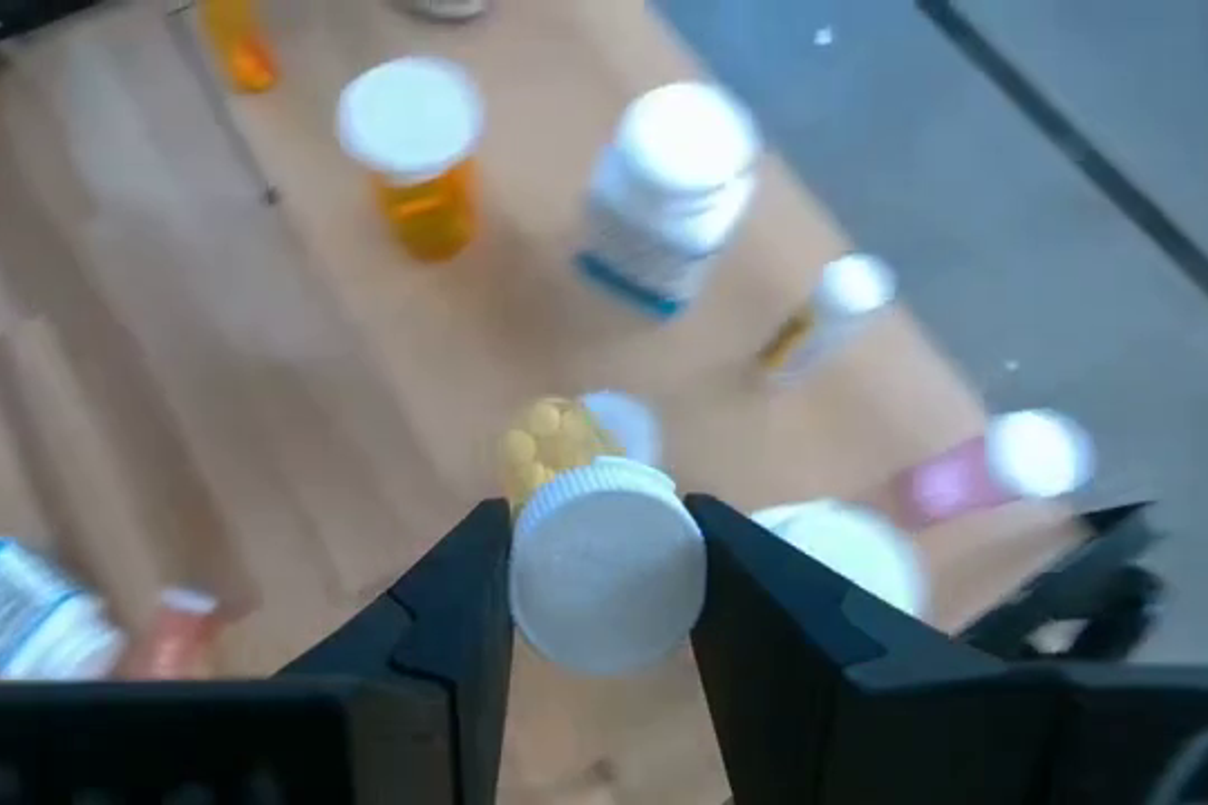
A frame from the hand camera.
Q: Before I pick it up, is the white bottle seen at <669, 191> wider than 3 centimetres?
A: yes
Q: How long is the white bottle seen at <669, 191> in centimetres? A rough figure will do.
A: about 8 centimetres
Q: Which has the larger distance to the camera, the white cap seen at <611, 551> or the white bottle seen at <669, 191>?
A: the white bottle
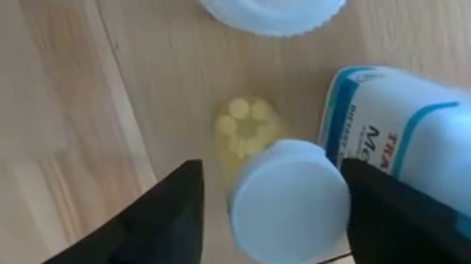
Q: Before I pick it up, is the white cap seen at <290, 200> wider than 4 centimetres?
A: no
